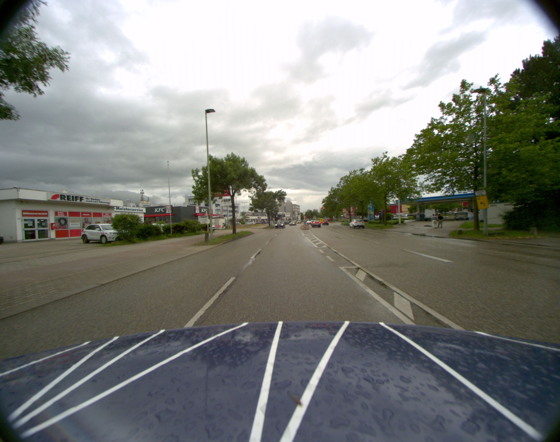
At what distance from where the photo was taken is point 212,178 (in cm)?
1716

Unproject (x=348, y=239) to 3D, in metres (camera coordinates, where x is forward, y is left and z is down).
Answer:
(17.16, -5.90, 1.38)

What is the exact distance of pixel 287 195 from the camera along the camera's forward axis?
47.7 metres

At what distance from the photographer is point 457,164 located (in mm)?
14908

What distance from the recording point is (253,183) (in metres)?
22.2

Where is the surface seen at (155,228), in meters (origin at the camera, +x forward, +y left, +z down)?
(17.97, 11.53, 0.50)

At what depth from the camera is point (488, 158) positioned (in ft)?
45.8

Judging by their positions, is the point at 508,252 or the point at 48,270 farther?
the point at 508,252

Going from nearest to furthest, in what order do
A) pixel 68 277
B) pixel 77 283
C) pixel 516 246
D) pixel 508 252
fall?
pixel 77 283, pixel 68 277, pixel 508 252, pixel 516 246

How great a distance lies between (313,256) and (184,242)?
38.7 ft

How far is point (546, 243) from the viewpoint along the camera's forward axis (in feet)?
36.4

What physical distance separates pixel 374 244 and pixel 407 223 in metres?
33.1

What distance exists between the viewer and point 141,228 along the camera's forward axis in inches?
607

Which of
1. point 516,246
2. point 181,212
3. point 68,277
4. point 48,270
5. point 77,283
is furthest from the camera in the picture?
point 181,212

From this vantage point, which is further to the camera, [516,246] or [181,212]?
[181,212]

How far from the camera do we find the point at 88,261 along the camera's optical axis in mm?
8785

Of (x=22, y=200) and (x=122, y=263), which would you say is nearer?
(x=122, y=263)

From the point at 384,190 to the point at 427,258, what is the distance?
27.8 metres

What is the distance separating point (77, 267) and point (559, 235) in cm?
2720

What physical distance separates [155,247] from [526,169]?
79.1 ft

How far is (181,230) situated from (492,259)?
24892 mm

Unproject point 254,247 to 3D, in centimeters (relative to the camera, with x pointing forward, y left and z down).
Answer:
(1296, 177, 161)

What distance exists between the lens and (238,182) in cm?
1851
